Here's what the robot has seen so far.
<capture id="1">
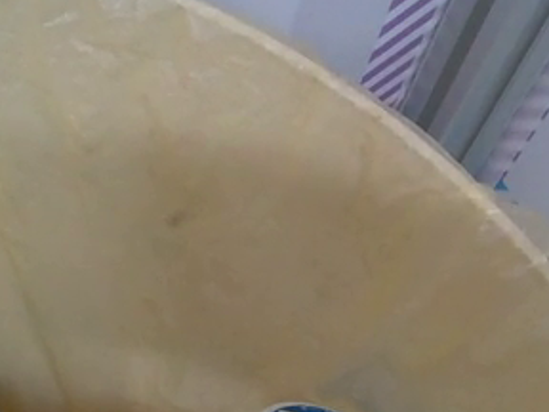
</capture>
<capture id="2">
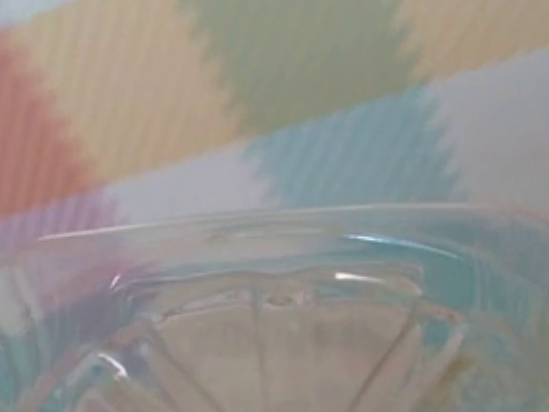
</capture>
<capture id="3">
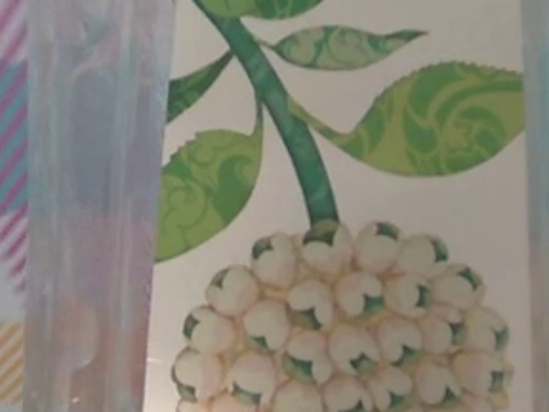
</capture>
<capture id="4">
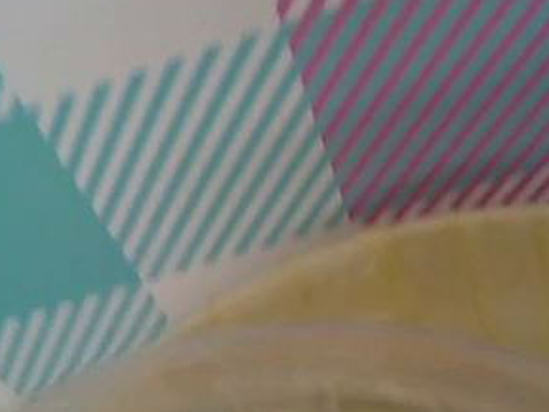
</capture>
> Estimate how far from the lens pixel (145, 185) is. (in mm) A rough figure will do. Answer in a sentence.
Pixel (145, 185) has a depth from the camera of 273 millimetres.
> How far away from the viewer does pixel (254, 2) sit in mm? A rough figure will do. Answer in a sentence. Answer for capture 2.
Pixel (254, 2) appears at a camera distance of 334 millimetres.
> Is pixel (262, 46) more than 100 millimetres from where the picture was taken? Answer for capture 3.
No.
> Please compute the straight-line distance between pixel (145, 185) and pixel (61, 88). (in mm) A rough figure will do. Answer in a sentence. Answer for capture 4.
Pixel (145, 185) and pixel (61, 88) sit about 46 millimetres from each other.
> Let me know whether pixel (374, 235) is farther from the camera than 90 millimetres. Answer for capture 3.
No.
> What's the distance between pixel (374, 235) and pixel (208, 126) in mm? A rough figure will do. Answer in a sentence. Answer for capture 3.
A straight line from pixel (374, 235) to pixel (208, 126) would be 19 millimetres long.
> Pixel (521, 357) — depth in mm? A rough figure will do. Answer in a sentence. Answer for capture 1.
Relative to the camera, pixel (521, 357) sits at a depth of 121 millimetres.
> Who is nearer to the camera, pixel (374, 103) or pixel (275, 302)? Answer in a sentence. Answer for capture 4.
From the camera's viewpoint, the closer of pixel (374, 103) and pixel (275, 302) is pixel (275, 302).
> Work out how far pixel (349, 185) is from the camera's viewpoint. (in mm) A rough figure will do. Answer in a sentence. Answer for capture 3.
Looking through the camera, pixel (349, 185) is about 72 millimetres away.
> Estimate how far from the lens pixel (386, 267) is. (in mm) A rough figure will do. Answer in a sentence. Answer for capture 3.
The depth at pixel (386, 267) is 69 millimetres.
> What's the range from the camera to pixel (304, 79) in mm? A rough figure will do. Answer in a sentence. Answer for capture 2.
The distance from the camera to pixel (304, 79) is 346 millimetres.
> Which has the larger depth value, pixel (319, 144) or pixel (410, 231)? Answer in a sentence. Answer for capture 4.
Of pixel (319, 144) and pixel (410, 231), the one farther from the camera is pixel (319, 144).
